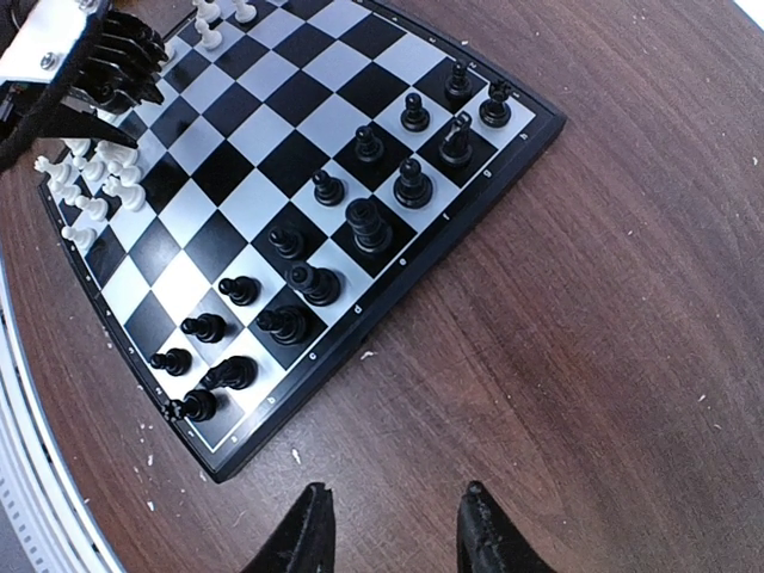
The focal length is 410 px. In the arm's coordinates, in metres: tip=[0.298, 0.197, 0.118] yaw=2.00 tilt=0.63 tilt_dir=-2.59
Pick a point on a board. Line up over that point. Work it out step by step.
Board: pixel (264, 110)
Spot straight below the gripper: (414, 434)
Error right in the image ~ -0.082 m
Error up in the image ~ 0.183 m
Image right, in the arm's axes = (cos(yaw), sin(yaw)) = (cos(2.00), sin(2.00)) = (-0.416, 0.909)
Image up, in the arm's axes = (-sin(yaw), cos(yaw)) = (-0.909, -0.416)
Move = error right * image right + error up * image up = -0.082 * (-0.416, 0.909) + 0.183 * (-0.909, -0.416) = (-0.132, -0.151) m
New position = tip + move = (0.298, 0.197) + (-0.132, -0.151) = (0.166, 0.046) m
Distance to move = sqrt((-0.132)**2 + (-0.151)**2) = 0.201 m
Lined up before the move (within 0.02 m)? 0.201 >= 0.02, so no
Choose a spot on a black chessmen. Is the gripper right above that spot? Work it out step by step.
Black chessmen: pixel (308, 283)
Spot straight below the gripper: (414, 434)
Error right in the image ~ -0.044 m
Error up in the image ~ 0.072 m
Image right, in the arm's axes = (cos(yaw), sin(yaw)) = (cos(2.00), sin(2.00)) = (-0.416, 0.909)
Image up, in the arm's axes = (-sin(yaw), cos(yaw)) = (-0.909, -0.416)
Move = error right * image right + error up * image up = -0.044 * (-0.416, 0.909) + 0.072 * (-0.909, -0.416) = (-0.047, -0.070) m
New position = tip + move = (0.298, 0.197) + (-0.047, -0.070) = (0.251, 0.127) m
Distance to move = sqrt((-0.047)**2 + (-0.070)**2) = 0.084 m
Lined up (within 0.02 m)? 0.084 >= 0.02, so no
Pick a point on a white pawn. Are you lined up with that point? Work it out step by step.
White pawn: pixel (97, 208)
Spot straight below the gripper: (414, 434)
Error right in the image ~ -0.203 m
Error up in the image ~ 0.133 m
Image right, in the arm's axes = (cos(yaw), sin(yaw)) = (cos(2.00), sin(2.00)) = (-0.416, 0.909)
Image up, in the arm's axes = (-sin(yaw), cos(yaw)) = (-0.909, -0.416)
Move = error right * image right + error up * image up = -0.203 * (-0.416, 0.909) + 0.133 * (-0.909, -0.416) = (-0.036, -0.240) m
New position = tip + move = (0.298, 0.197) + (-0.036, -0.240) = (0.262, -0.043) m
Distance to move = sqrt((-0.036)**2 + (-0.240)**2) = 0.243 m
Lined up (within 0.02 m)? 0.243 >= 0.02, so no
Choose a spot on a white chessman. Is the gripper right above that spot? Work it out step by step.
White chessman: pixel (131, 193)
Spot straight below the gripper: (414, 434)
Error right in the image ~ -0.168 m
Error up in the image ~ 0.136 m
Image right, in the arm's axes = (cos(yaw), sin(yaw)) = (cos(2.00), sin(2.00)) = (-0.416, 0.909)
Image up, in the arm's axes = (-sin(yaw), cos(yaw)) = (-0.909, -0.416)
Move = error right * image right + error up * image up = -0.168 * (-0.416, 0.909) + 0.136 * (-0.909, -0.416) = (-0.054, -0.209) m
New position = tip + move = (0.298, 0.197) + (-0.054, -0.209) = (0.244, -0.012) m
Distance to move = sqrt((-0.054)**2 + (-0.209)**2) = 0.216 m
Lined up (within 0.02 m)? 0.216 >= 0.02, so no
